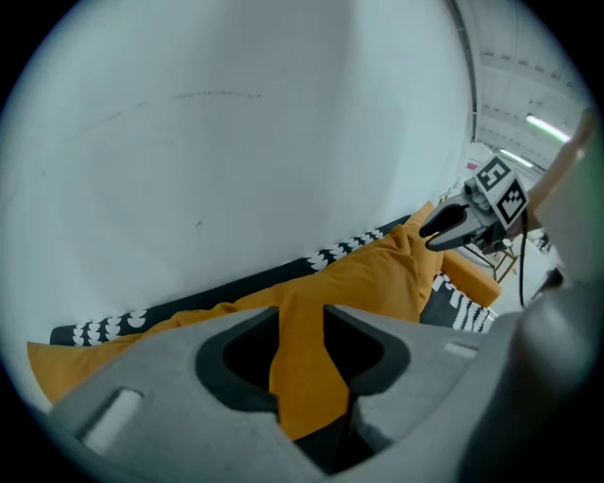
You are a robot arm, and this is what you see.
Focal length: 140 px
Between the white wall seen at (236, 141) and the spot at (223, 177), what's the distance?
approximately 2.0 inches

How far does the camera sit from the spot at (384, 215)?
approximately 18.3 inches

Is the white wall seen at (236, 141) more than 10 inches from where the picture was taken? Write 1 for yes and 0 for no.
0

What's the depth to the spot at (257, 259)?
approximately 10.5 inches

